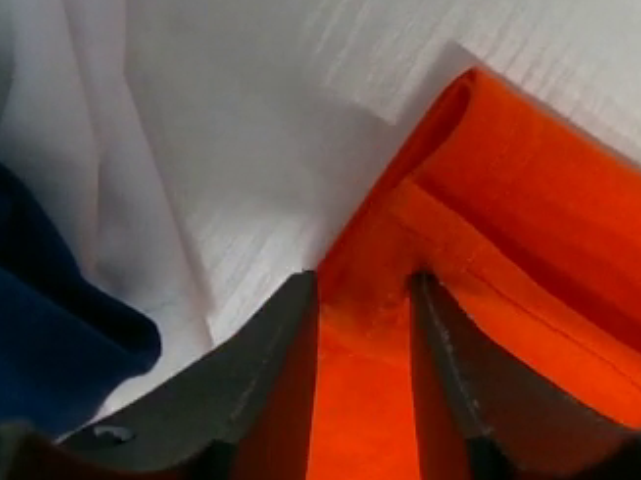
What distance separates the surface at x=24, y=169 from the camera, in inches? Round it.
Its depth is about 5 inches.
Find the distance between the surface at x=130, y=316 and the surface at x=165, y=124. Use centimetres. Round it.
They're about 4 centimetres apart.
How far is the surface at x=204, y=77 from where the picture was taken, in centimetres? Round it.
Roughly 16 centimetres.
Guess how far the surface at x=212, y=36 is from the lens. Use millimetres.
Estimated at 152 millimetres.
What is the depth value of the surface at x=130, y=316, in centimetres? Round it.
I'd say 15 centimetres.
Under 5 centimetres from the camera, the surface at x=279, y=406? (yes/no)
no
